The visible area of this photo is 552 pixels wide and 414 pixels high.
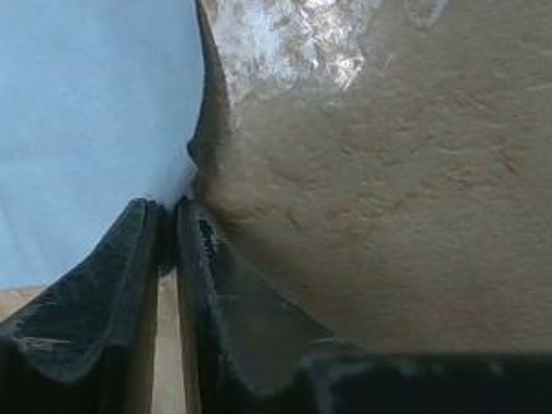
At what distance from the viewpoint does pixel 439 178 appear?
0.432ft

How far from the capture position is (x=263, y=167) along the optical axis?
0.469 ft

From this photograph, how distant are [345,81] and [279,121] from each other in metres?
0.01

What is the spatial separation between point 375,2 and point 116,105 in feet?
0.19

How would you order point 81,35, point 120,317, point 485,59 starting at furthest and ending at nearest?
point 81,35 → point 485,59 → point 120,317

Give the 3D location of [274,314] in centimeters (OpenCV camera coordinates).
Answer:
(0.0, 1.3, 9.0)

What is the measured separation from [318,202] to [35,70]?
0.228 ft

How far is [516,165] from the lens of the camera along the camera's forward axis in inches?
4.98

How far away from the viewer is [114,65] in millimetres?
147

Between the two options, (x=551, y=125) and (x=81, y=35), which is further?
(x=81, y=35)

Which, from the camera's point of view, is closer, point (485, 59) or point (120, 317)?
point (120, 317)

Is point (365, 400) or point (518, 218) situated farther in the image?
point (518, 218)

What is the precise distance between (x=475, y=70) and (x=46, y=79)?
0.09 m

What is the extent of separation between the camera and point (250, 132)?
0.14m

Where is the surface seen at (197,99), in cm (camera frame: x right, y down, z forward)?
(-1.6, -2.1, 14.3)

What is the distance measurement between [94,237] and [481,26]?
72mm

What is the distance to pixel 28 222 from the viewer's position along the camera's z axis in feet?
0.56

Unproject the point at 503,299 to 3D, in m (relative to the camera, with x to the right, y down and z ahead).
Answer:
(0.039, 0.016, 0.135)

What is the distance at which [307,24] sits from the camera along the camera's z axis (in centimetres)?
13.0

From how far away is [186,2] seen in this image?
0.449 feet

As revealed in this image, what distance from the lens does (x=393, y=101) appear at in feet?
0.43

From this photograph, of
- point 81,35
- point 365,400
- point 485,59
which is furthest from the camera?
point 81,35

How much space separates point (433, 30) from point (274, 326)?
63 mm
